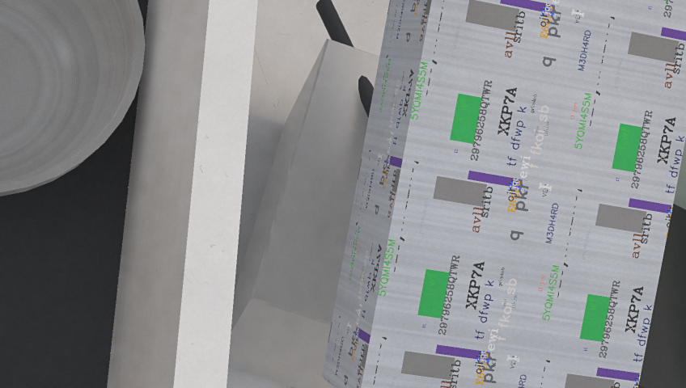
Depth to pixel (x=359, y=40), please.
About 73.1 centimeters.
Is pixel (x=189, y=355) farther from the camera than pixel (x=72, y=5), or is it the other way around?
Pixel (x=72, y=5).
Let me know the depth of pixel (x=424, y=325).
About 50.3 centimeters.
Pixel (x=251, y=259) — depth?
About 64.9 centimeters.
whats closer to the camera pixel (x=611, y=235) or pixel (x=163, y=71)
Pixel (x=611, y=235).
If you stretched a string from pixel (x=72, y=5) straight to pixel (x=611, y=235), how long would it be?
About 26.8 centimeters.
